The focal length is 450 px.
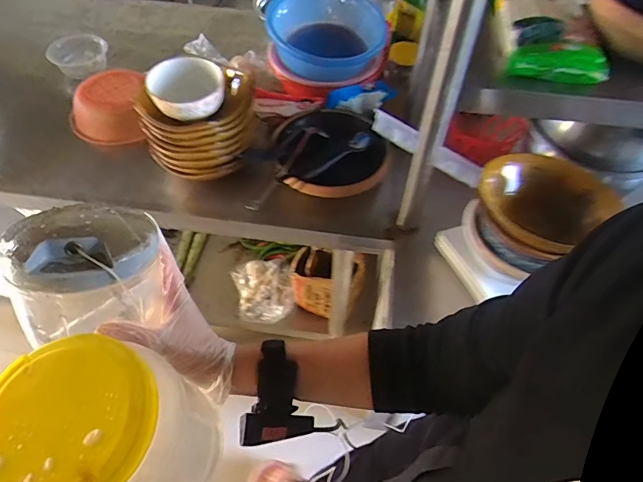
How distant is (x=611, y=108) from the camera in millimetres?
612

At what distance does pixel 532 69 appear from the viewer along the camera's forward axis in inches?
23.64

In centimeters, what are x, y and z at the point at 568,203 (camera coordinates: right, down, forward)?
(36.3, -5.5, 66.0)

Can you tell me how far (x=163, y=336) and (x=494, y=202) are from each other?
51.2 cm

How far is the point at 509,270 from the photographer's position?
0.650m

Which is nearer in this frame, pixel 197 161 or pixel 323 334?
pixel 197 161

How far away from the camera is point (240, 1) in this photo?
2.546 meters

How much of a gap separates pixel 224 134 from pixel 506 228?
494 millimetres

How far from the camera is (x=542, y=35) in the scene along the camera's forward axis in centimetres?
61.1

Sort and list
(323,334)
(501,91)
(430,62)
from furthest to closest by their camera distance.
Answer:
(323,334), (430,62), (501,91)

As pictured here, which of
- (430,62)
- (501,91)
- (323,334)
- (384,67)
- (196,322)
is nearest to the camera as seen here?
(196,322)

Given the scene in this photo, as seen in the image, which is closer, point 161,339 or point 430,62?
point 161,339

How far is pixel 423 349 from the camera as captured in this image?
1.277ft

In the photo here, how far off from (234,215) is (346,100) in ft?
1.054

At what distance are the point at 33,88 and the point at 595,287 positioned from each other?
4.192ft

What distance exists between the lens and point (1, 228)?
143.9 centimetres

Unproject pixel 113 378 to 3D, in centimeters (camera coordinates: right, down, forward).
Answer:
(-13.9, 9.2, 30.0)

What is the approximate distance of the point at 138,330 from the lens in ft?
1.262

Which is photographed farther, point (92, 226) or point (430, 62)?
point (430, 62)

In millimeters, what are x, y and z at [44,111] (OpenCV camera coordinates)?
(-680, -318, 1103)

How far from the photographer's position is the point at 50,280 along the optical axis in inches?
13.44

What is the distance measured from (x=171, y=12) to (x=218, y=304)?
2.734 ft

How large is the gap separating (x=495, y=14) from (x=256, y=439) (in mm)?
671
